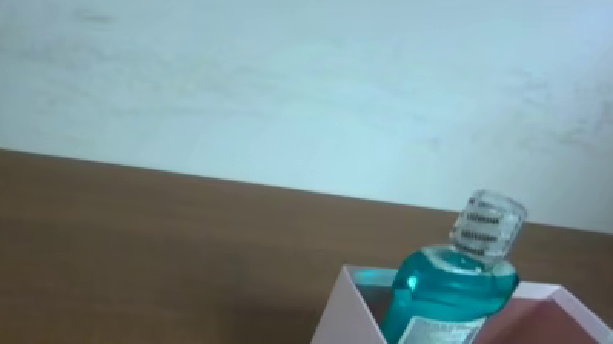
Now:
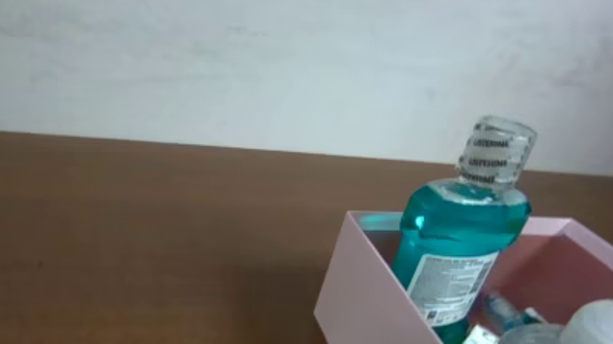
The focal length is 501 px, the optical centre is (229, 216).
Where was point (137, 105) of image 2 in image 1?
[149, 134]
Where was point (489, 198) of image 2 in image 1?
[478, 269]
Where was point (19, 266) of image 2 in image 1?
[22, 291]
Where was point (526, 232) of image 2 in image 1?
[516, 296]
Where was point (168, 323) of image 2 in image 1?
out of view
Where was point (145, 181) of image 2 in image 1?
[150, 211]
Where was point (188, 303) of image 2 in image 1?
[183, 340]
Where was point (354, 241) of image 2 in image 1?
[347, 298]
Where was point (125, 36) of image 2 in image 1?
[142, 68]
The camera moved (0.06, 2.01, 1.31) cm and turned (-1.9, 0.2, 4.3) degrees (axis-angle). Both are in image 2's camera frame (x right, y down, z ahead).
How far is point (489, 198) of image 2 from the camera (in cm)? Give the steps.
Same point in image 1: (478, 269)
Lens distortion: small
With the camera's turn undone = (478, 269) rotated by (1.9, -0.2, -4.3) degrees = (478, 234)
Parallax in y = 234 - 198 = 36 px
Pixels from centre = 234 - 216 = 18 px
Depth = (focal length * move down - pixels from centre * move ahead) / parallax = (501 * 2.01 - 18 * 1.31) / 36 = (1007.01 - 23.58) / 36 = 983.43 / 36 = 27.3 cm
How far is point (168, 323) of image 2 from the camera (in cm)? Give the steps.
Same point in image 1: out of view, so can't triangulate
Estimated depth: about 35.0 cm
